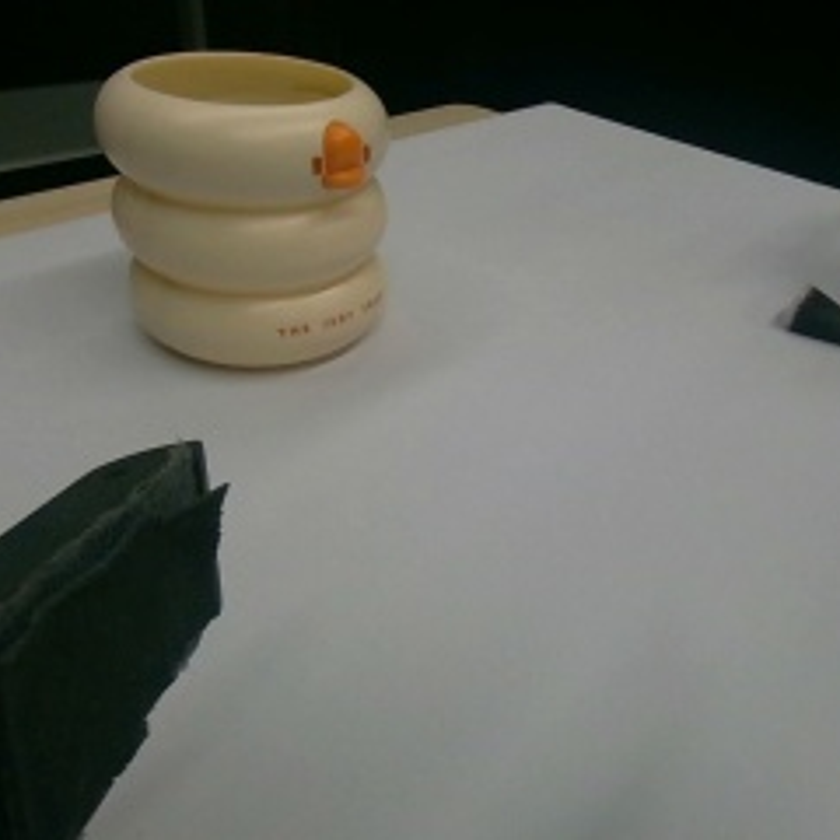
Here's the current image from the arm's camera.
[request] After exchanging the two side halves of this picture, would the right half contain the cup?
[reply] yes
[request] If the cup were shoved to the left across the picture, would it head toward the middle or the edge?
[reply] the edge
